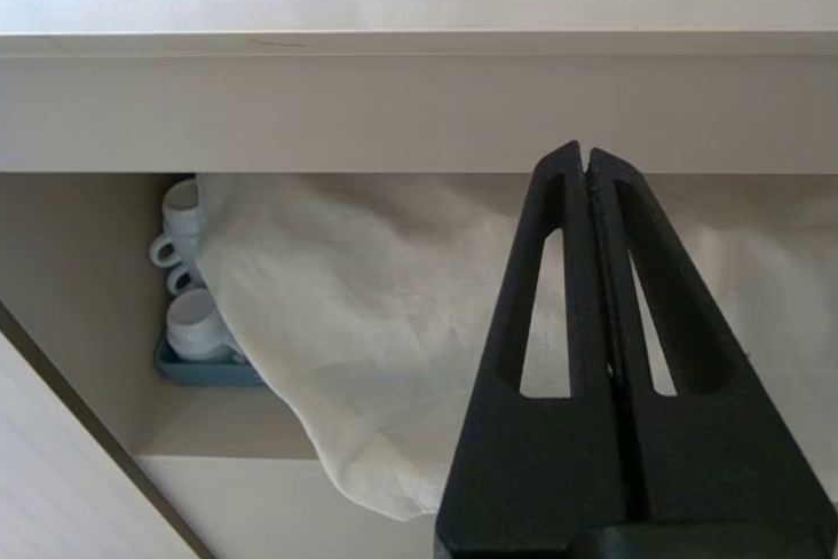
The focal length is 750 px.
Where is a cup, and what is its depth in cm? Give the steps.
Position in the image: (202, 341)
Edges: (178, 297), (211, 361)
Apparent size = sqrt((211 - 178)^2 + (361 - 297)^2) = 72 px
Real size: about 7.6 cm
Depth = focal length * real size / apparent size = 750 * 7.6 / 72 = 79.2 cm
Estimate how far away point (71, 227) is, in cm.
66.3
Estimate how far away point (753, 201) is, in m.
0.670
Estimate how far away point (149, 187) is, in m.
0.775
